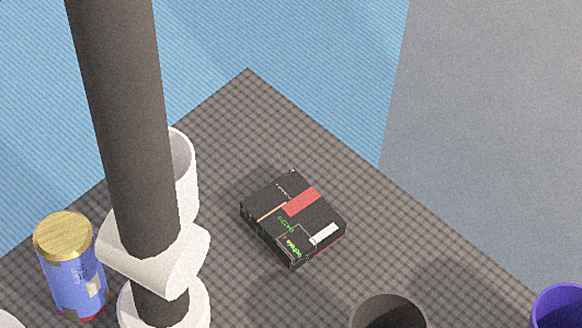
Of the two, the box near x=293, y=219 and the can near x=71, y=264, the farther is the box.
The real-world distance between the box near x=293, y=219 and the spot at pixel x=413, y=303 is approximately 17.3 centimetres.
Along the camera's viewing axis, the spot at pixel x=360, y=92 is 228.9 centimetres out.
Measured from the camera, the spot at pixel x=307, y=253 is 101.6 centimetres away.
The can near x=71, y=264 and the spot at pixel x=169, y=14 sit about 158.1 centimetres from each other.
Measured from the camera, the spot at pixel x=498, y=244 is 166.9 centimetres away.
